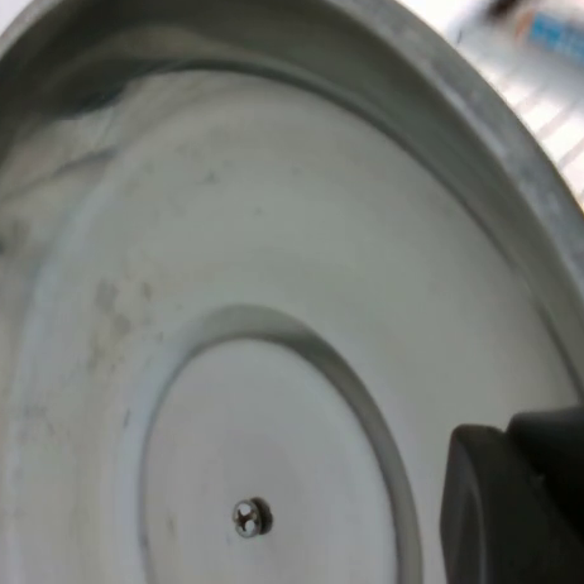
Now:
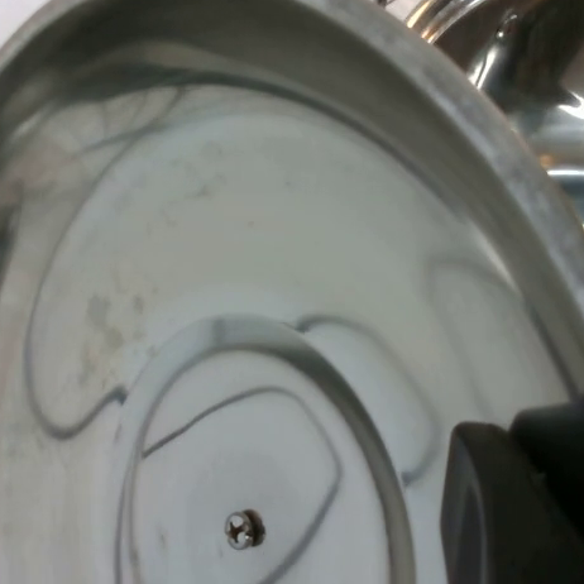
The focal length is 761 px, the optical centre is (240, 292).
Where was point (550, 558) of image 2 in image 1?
on the gripper
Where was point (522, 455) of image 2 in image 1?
on the gripper
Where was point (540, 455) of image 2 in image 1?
on the gripper
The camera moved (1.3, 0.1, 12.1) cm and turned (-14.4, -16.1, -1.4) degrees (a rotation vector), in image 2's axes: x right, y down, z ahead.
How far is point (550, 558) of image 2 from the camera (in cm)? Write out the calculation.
In image 1: it moves with the camera, so can't triangulate
Estimated depth ≈ 7.6 cm
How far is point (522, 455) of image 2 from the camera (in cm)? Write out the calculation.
In image 1: it moves with the camera, so can't triangulate
Estimated depth ≈ 9.9 cm
